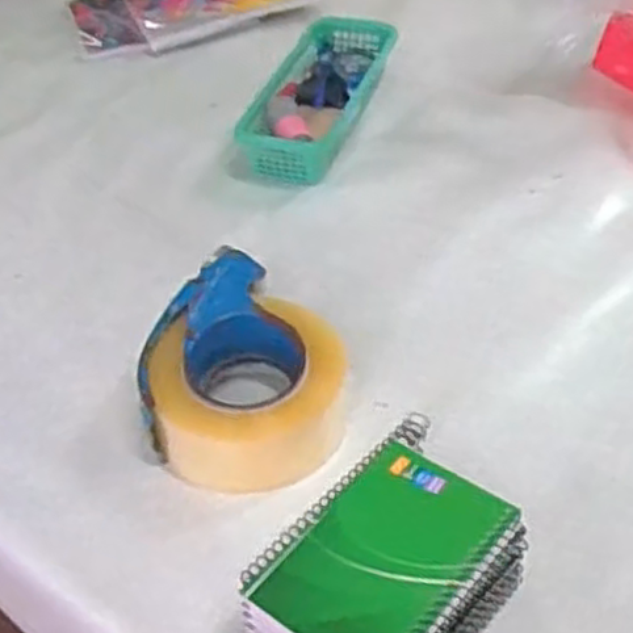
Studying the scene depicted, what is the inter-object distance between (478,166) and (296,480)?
0.346m

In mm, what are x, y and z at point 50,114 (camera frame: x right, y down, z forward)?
(-259, -194, 909)

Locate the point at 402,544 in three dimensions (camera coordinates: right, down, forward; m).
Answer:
(0.044, 0.118, 0.487)

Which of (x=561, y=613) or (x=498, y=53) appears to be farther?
(x=498, y=53)

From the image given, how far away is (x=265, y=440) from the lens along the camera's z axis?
1.871 feet

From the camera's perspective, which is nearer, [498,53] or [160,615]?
[160,615]

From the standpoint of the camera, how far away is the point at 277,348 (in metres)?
0.619

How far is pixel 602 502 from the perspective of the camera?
554 millimetres

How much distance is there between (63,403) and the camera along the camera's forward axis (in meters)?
0.612

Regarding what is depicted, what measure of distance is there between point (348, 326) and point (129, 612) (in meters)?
0.256

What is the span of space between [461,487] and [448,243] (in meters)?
0.259

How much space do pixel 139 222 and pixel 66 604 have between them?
1.136 feet

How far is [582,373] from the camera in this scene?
0.632 metres

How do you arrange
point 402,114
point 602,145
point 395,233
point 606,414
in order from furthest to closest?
1. point 402,114
2. point 602,145
3. point 395,233
4. point 606,414

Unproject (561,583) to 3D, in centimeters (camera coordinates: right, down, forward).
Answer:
(13.2, 14.6, 51.7)

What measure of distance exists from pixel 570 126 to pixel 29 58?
0.542 meters

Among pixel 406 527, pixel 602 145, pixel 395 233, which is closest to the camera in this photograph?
pixel 406 527

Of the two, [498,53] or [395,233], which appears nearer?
[395,233]

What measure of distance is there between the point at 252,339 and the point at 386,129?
1.091 ft

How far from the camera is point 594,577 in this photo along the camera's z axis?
519 millimetres

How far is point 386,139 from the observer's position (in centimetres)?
85.8

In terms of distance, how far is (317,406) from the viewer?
57.6 centimetres

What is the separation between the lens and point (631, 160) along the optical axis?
30.57 inches
